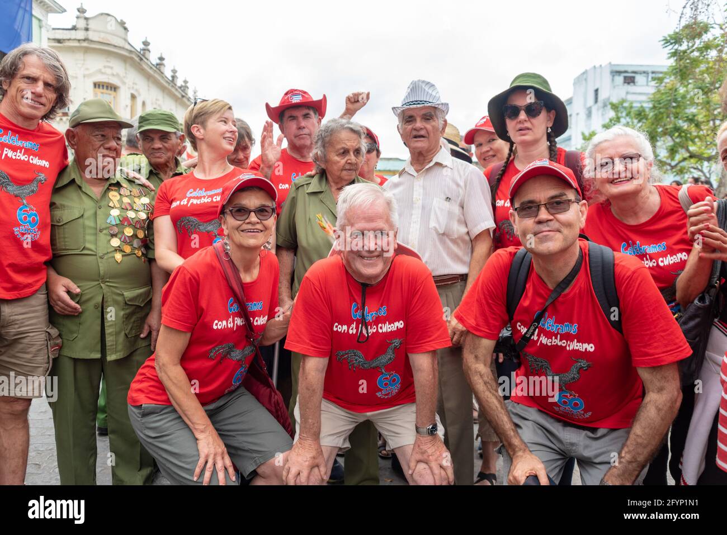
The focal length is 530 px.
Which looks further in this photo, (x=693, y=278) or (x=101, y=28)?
(x=101, y=28)

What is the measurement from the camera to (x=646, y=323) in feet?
7.97

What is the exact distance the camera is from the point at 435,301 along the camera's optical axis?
289 cm

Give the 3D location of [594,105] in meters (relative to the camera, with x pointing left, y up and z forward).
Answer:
(-20.06, 14.06, 45.78)

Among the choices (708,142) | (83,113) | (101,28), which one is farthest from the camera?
(101,28)

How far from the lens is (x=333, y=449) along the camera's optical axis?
2945 mm

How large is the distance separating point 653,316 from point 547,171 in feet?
2.73

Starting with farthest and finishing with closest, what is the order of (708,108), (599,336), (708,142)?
(708,142)
(708,108)
(599,336)

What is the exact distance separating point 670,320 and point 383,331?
4.49 ft

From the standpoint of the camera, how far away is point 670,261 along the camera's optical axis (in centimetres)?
293

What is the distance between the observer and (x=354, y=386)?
2.91 metres

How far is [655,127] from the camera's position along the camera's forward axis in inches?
606

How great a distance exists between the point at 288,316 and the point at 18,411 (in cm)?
178

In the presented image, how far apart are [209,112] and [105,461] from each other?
3.05 m

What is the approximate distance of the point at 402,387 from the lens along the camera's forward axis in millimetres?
2986

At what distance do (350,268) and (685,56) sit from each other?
36.6 feet

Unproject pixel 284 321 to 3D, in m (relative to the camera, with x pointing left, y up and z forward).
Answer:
(0.49, -0.34, 3.30)

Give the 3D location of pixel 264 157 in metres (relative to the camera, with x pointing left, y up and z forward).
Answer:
(0.83, 0.92, 4.41)

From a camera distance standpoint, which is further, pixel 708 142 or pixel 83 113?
pixel 708 142

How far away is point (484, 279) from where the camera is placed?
2787 millimetres

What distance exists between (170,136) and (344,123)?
73.4 inches

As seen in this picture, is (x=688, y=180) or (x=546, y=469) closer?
(x=546, y=469)

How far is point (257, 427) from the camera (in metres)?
3.07
